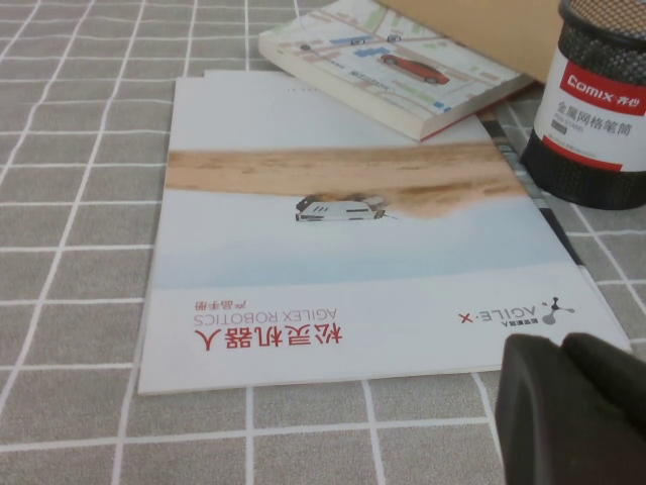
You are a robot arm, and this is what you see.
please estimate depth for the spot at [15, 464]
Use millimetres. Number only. 239
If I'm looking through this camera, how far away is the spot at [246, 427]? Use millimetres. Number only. 250
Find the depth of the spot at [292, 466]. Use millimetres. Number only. 237
